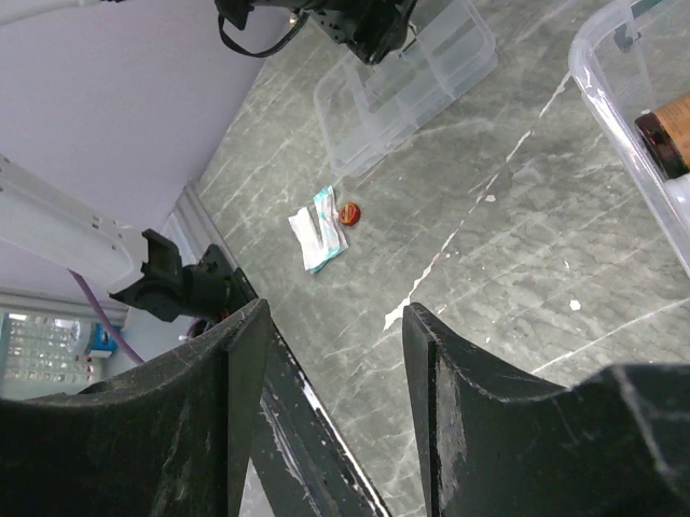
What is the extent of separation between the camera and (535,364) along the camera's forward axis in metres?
0.30

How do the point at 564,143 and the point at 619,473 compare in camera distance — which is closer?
the point at 619,473

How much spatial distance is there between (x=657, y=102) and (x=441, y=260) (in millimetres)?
192

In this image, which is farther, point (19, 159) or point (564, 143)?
point (19, 159)

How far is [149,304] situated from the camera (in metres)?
0.49

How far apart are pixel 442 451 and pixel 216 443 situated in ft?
0.15

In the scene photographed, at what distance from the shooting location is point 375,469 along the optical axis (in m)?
0.37

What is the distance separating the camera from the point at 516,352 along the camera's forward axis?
31.1 centimetres

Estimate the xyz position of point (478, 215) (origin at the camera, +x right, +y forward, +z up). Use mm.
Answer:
(107, 363, 34)

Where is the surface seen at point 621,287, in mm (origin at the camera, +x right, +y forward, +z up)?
(177, 278, -21)

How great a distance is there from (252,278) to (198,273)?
0.227 feet

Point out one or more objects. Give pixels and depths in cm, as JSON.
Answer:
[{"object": "kit box", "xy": [591, 78], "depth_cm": 20.1}]

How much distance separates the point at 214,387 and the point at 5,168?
0.40 meters

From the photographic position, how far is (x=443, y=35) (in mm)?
444

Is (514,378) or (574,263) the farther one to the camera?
(574,263)

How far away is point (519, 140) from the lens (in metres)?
0.35

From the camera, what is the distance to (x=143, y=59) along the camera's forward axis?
63.5cm

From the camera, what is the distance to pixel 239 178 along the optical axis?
25.90 inches
